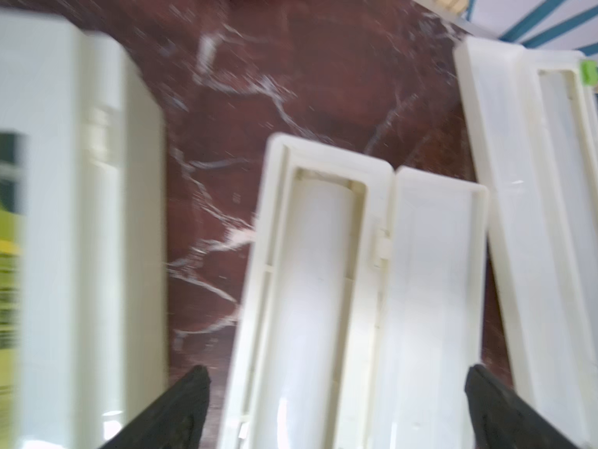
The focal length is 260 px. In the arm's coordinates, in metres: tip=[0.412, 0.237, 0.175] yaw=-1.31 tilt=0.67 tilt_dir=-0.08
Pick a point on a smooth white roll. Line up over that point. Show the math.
Smooth white roll: at (305, 309)
Going straight down, the gripper lands at: (306, 332)
Gap right in the image ≈ -0.001 m
Gap up in the image ≈ 0.014 m
Image right, in the arm's axes = (cos(yaw), sin(yaw)) = (cos(-1.31), sin(-1.31)) = (0.258, -0.966)
Image up, in the arm's axes = (-sin(yaw), cos(yaw)) = (0.966, 0.258)
Move = gap right × image right + gap up × image up = -0.001 × (0.258, -0.966) + 0.014 × (0.966, 0.258) = (0.013, 0.005) m
New position = tip + move = (0.412, 0.237) + (0.013, 0.005) = (0.425, 0.242) m
Length of the move = √(0.013² + 0.005²) = 0.014 m
Lined up before the move (within 0.02 m)? 0.014 < 0.02, so yes
